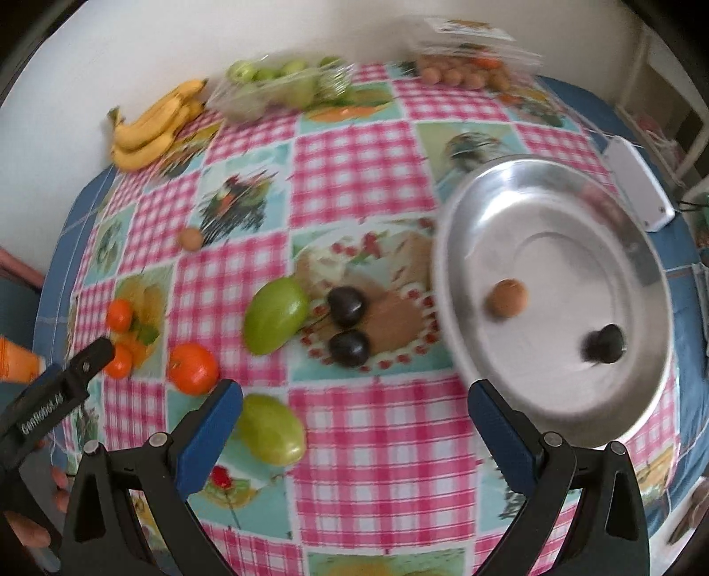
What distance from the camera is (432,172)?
8.30 inches

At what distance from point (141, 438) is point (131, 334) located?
108 millimetres

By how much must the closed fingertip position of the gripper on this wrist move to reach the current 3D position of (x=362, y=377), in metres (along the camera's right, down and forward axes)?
(0.005, 0.010, 0.042)

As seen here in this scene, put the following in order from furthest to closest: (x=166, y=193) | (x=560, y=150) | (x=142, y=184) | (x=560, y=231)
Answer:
(x=142, y=184)
(x=166, y=193)
(x=560, y=150)
(x=560, y=231)

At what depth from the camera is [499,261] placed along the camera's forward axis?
0.178m

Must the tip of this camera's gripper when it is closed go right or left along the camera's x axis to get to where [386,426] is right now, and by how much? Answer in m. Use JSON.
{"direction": "right", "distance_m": 0.020}

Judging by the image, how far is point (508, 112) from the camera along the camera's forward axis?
22.2cm

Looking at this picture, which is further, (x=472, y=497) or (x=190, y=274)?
(x=190, y=274)

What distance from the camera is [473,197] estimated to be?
17.1cm

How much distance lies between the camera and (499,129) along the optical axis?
0.216 m

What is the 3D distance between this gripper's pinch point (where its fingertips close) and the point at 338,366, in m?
0.048

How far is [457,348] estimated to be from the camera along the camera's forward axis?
136 millimetres

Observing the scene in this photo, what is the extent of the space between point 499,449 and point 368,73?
0.437 metres

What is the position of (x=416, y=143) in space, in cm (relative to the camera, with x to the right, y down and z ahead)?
(6.1, -15.4, 22.3)

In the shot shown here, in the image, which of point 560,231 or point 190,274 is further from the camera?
point 190,274

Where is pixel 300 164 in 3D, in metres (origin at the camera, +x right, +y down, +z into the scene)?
(-0.051, -0.136, 0.236)

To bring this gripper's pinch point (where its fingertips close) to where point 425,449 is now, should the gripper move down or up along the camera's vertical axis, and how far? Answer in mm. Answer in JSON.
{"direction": "down", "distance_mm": 55}

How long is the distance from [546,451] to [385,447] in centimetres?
11.4

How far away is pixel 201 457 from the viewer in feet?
0.220

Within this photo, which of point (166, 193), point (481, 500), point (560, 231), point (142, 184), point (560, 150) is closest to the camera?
point (481, 500)

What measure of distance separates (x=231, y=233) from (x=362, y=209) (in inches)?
4.71

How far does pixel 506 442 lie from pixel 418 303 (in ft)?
0.391

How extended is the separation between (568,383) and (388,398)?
5.23 inches

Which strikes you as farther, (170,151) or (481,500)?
(170,151)

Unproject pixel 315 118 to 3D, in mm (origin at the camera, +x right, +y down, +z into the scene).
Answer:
(-42, -212, 256)

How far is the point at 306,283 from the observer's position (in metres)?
0.197

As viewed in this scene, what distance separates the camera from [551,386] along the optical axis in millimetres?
146
